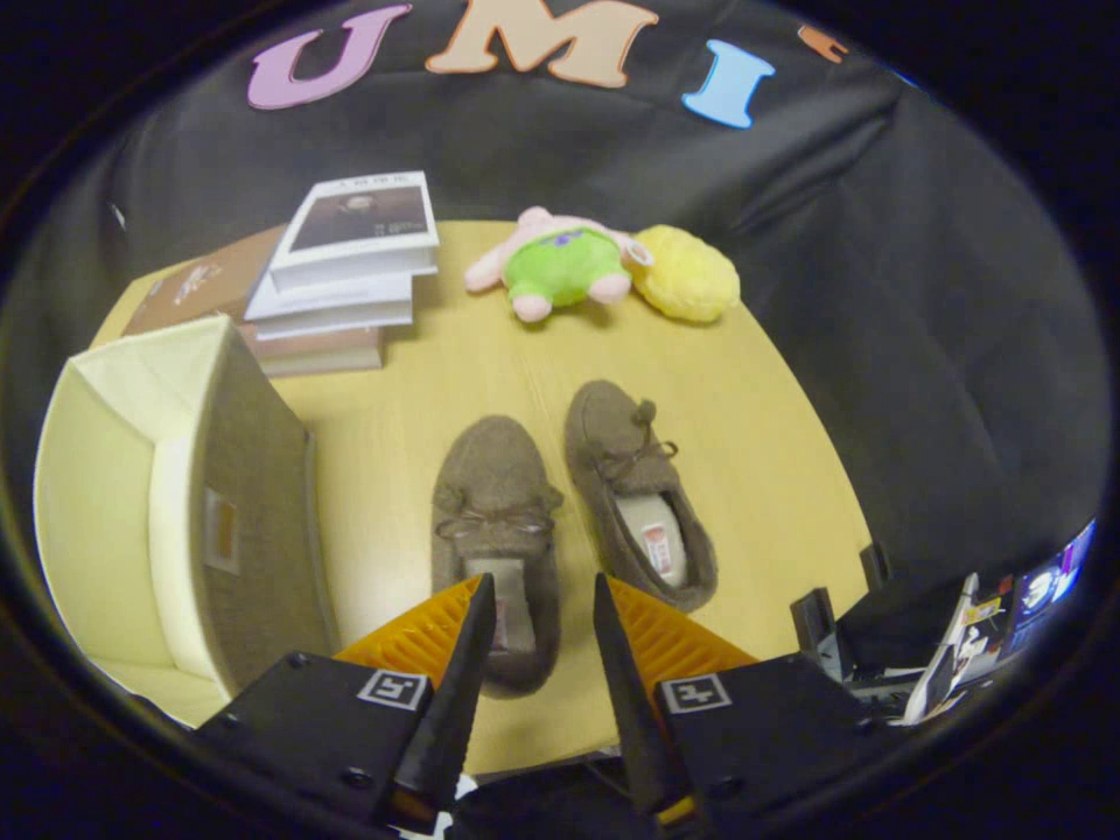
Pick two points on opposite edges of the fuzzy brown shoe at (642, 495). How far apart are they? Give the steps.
True size ≈ 7.2 cm
Opposite edges: (591, 514), (679, 482)
Size in pixels = sqrt((679 - 591)^2 + (514 - 482)^2) = 94 px
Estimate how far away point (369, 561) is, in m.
0.254
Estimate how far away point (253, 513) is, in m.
0.157
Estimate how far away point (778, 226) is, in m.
0.772
